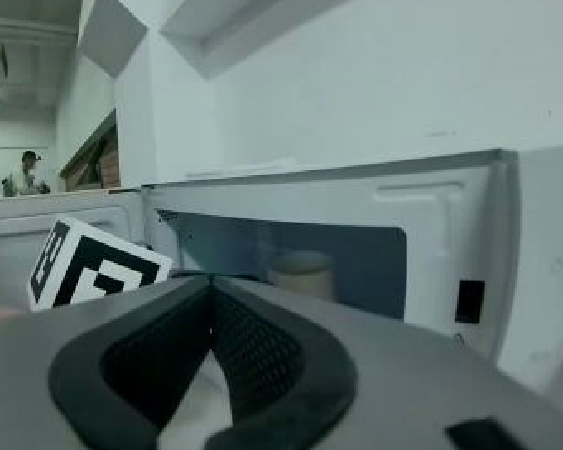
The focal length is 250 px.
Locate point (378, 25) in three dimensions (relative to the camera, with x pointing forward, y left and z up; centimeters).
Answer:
(36.5, -19.9, 34.3)

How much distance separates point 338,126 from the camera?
474mm

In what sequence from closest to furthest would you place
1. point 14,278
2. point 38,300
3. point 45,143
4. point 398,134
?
point 38,300 < point 14,278 < point 398,134 < point 45,143

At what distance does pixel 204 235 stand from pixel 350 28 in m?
0.469

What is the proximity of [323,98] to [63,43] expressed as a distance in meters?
3.210

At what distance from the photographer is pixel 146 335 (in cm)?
6.9

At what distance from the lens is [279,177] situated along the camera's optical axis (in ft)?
0.542

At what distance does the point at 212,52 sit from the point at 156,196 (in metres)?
0.609

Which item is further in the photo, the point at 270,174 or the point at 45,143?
the point at 45,143

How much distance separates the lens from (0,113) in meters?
2.515

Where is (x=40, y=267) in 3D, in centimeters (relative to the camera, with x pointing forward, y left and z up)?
(12.2, 15.4, -3.9)

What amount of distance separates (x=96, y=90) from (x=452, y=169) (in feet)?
6.090

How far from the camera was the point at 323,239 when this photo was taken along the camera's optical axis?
0.468m

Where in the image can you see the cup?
(303, 275)

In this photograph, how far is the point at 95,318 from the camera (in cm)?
6.3

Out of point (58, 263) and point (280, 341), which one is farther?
point (58, 263)

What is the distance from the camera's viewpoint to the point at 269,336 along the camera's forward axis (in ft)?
0.268

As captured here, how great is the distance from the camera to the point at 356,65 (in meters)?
0.414
